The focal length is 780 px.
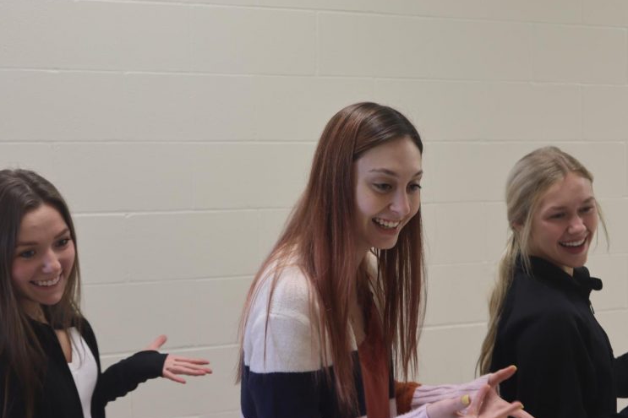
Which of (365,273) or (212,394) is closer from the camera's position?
(365,273)

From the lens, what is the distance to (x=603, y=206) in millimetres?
3249

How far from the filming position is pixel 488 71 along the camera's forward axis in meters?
3.09

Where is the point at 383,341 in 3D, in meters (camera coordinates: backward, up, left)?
(-1.74, -0.30, -0.16)

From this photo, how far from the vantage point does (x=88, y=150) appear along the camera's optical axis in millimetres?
2593

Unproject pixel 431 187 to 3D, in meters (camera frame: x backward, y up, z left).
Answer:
(-3.02, 0.08, -0.46)

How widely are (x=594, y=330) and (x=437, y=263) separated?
1.11m

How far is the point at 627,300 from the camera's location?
328 centimetres

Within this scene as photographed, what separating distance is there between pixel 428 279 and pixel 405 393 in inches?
47.8

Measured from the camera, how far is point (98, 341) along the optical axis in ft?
8.55

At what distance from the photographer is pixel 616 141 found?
10.7 ft

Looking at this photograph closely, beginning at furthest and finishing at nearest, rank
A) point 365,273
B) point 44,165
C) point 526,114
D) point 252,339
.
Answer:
point 526,114 > point 44,165 > point 365,273 > point 252,339

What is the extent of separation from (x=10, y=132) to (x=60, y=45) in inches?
12.8

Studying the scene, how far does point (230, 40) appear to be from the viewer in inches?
108

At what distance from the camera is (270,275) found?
1.52 m

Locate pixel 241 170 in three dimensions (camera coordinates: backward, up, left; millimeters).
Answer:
(-2762, 137, 256)

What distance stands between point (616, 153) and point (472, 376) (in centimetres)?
113

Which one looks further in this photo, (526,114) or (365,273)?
(526,114)

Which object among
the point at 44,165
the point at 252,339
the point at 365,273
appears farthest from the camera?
the point at 44,165

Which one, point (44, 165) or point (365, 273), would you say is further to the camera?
point (44, 165)

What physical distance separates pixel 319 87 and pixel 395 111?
1240mm

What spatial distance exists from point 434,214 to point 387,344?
1.35 m

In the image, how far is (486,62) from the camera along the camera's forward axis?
308 cm
